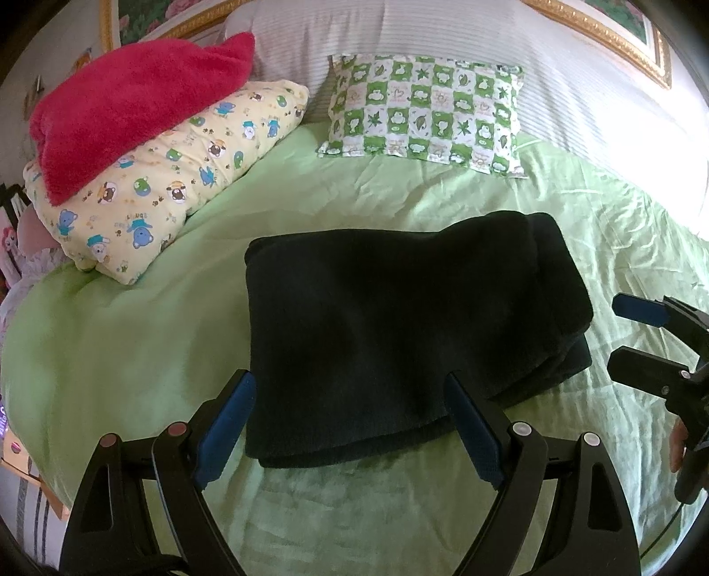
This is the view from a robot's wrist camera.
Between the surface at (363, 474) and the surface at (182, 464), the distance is 11.8 cm.
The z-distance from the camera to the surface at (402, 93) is 34.2 cm.
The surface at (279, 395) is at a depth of 12.6 cm.
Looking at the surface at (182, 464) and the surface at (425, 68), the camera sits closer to the surface at (182, 464).
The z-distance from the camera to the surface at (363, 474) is 13.7 cm.
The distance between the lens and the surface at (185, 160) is 28.3 cm.
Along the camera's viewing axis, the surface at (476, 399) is 8.6 cm out.
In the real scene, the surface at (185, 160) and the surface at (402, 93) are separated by 34.1 cm, point to point.
